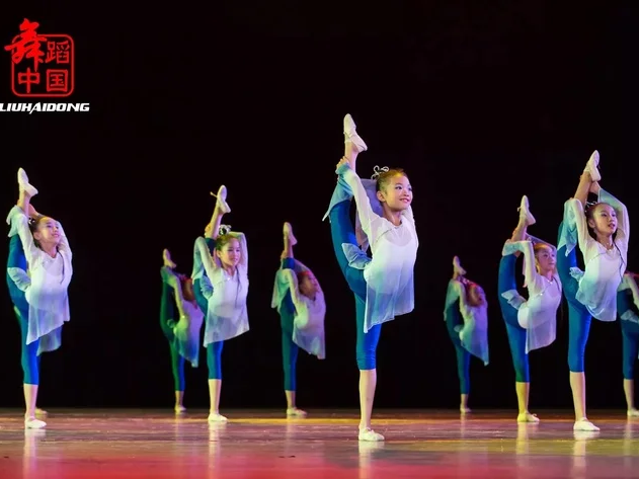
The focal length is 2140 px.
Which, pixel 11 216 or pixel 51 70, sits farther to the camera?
pixel 51 70

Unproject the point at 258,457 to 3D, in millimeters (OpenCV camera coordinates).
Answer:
(-263, 943, 9288)

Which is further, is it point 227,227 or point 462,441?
point 227,227

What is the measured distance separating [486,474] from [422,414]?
959 centimetres

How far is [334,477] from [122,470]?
100cm

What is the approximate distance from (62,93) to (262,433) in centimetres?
887

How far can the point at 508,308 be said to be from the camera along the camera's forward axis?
16.2 metres

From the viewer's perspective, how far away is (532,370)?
2043 cm

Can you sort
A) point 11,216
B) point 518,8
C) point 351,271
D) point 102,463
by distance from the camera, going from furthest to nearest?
point 518,8 → point 11,216 → point 351,271 → point 102,463

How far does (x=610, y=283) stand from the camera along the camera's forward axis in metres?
13.1

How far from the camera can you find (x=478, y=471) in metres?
8.08

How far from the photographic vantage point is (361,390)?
11.2 meters

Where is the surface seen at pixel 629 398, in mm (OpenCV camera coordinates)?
(2456, 1260, 16973)

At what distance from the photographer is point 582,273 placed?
1322 cm

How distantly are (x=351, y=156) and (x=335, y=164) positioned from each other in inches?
366

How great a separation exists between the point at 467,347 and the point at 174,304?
12.0 feet

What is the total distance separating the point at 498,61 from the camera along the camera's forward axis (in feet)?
67.0

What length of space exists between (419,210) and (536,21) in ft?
6.91

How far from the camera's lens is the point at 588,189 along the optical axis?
43.2ft

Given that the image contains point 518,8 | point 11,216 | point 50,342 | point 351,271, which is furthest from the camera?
point 518,8

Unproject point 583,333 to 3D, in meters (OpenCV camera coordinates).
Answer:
(1.62, 0.58, 13.16)

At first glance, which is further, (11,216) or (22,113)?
(22,113)

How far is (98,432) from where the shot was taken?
1275cm
